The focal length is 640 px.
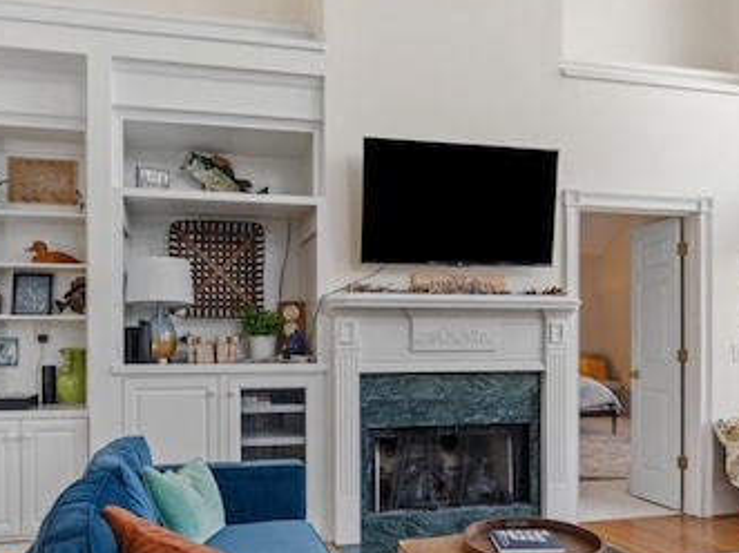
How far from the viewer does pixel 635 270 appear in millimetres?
5469

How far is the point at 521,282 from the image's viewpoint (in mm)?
4385

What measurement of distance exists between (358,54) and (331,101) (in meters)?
0.36

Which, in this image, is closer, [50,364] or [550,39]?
[50,364]

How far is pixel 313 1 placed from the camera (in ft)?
14.4

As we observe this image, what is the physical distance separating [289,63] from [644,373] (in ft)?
11.9

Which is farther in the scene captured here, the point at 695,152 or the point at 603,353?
the point at 603,353

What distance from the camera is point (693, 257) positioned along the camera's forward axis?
488 centimetres

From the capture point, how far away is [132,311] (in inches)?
157

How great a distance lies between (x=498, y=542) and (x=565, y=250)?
257 cm

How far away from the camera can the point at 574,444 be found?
4272mm

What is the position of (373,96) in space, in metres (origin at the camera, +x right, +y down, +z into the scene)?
(0.01, -1.13, 4.21)

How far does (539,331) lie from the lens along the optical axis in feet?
14.0

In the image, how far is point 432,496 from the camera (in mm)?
4123

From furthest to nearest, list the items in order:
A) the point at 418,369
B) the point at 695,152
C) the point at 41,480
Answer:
the point at 695,152 → the point at 418,369 → the point at 41,480

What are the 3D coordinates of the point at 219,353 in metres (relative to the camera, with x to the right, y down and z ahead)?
(-0.93, 0.48, 3.83)

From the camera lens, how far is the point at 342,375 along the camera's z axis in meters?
3.85

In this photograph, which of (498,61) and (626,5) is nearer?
(498,61)

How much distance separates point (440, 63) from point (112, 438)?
10.3 feet

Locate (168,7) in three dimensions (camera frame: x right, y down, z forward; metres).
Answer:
(-1.38, -1.81, 4.46)

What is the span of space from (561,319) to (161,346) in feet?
8.46

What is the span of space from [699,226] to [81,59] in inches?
169

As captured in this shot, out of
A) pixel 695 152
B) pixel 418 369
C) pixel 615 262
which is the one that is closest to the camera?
pixel 418 369
